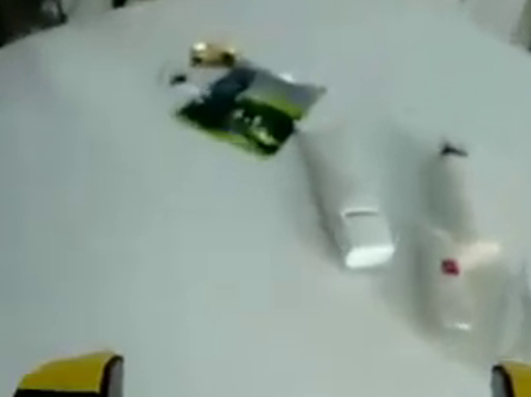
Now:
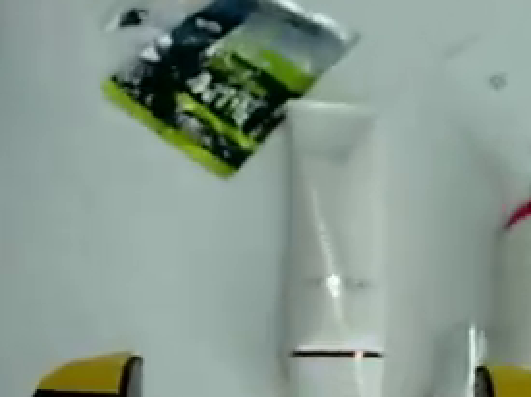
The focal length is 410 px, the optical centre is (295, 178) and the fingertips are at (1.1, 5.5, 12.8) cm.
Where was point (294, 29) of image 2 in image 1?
[283, 86]
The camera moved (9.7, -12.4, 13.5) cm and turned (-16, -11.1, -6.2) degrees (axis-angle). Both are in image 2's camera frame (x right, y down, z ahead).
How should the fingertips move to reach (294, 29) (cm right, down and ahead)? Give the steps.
Match in image 1: (283, 86)
Lens distortion: small
Corrected for the turn = (283, 86) rotated by (16, 11.1, 6.2) degrees = (385, -45)
Parallax in x = 385 − 294 = 91 px
Pixels from centre = 385 − 295 = 90 px
Depth = (focal length × move right − pixels from centre × move ahead) / parallax = (410 × 9.7 − 90 × 13.5) / 91 = (3977 − 1215) / 91 = 2762 / 91 = 30.4 cm
Right of the camera ≈ -0.1 cm
Down from the camera ≈ -11.6 cm
Offset = (right, down, depth) − fingertips = (-0.1, -11.6, 30.4) − (1.1, 5.5, 12.8) = (-1.2, -17.1, 17.6) cm
Between the fingers? no
